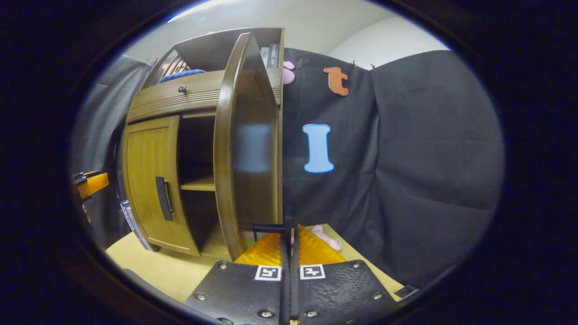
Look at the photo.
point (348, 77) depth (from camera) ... 84.5 centimeters
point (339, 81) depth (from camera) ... 81.7 centimeters
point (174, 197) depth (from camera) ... 30.7 centimeters
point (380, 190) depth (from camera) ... 81.6 centimeters
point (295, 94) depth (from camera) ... 76.0 centimeters
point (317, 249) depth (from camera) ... 8.9 centimeters
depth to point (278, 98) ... 34.1 centimeters
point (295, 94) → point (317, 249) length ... 86.8 centimeters
